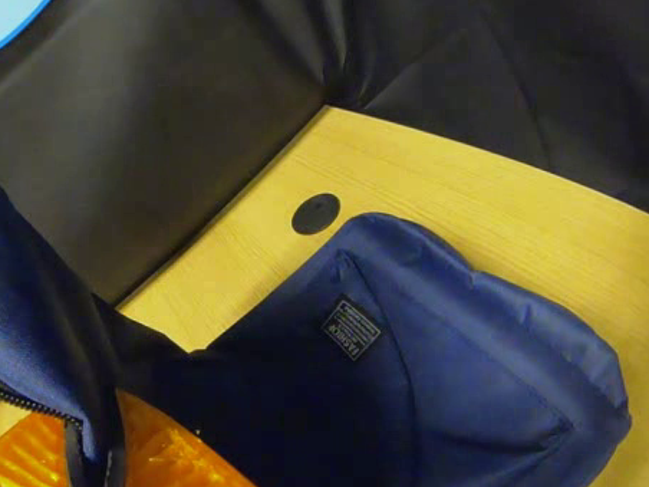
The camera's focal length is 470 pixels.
need distance the spot at (94, 141) to the spot at (204, 461)
A. 1.59 meters
B. 0.44 meters
C. 0.23 meters
D. 0.83 meters
B. 0.44 meters
How far off is the spot at (82, 66) from whoever took this picture?
A. 1.27 meters
B. 0.39 meters
C. 2.30 meters
D. 0.70 meters
B. 0.39 meters
Along the viewing direction, how far away is the spot at (204, 461)?
A. 0.10 meters
B. 0.20 meters
C. 0.40 meters
A. 0.10 meters
Which is closest to the camera between the spot at (94, 141) and the spot at (183, 275)?
A. the spot at (183, 275)
B. the spot at (94, 141)
B. the spot at (94, 141)
Quick one: the spot at (132, 440) or the spot at (458, 72), which is farther out from the camera?
A. the spot at (132, 440)
B. the spot at (458, 72)
B. the spot at (458, 72)
